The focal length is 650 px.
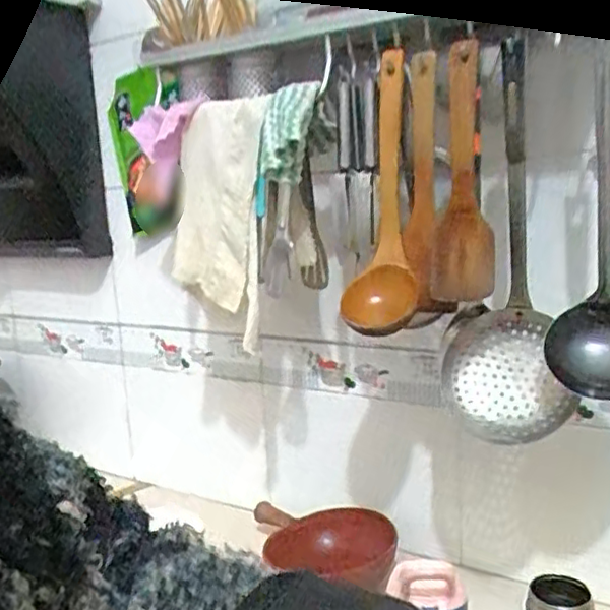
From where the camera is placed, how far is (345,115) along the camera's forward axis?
0.76 metres

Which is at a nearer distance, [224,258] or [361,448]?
[224,258]

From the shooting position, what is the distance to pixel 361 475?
100.7 centimetres

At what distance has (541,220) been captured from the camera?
812 mm

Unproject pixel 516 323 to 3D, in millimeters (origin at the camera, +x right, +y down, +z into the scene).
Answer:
(234, 21, 718)

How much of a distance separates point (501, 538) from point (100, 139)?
0.93 metres

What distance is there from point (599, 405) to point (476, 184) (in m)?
0.32

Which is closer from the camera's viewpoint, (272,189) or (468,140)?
(468,140)

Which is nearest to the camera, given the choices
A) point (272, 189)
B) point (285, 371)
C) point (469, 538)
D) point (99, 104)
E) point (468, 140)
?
point (468, 140)

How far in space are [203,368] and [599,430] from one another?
641 mm

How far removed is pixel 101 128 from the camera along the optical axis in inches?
46.01

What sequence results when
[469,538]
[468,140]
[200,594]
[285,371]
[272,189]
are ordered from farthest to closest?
[285,371] > [469,538] > [272,189] > [468,140] > [200,594]

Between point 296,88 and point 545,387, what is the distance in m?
0.43

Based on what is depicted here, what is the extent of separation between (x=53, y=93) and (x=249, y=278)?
24.89 inches

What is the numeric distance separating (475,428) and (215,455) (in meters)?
0.57

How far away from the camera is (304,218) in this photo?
816 millimetres

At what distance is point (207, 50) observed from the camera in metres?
0.90

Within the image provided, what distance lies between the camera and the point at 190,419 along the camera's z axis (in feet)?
3.85

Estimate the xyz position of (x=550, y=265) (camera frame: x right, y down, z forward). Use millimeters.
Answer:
(345, -55, 915)

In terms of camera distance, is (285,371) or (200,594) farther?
(285,371)

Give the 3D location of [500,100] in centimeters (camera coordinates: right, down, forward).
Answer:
(20.4, -21.3, 67.8)

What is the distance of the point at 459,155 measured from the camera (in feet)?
2.25

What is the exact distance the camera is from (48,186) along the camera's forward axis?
119.6 cm
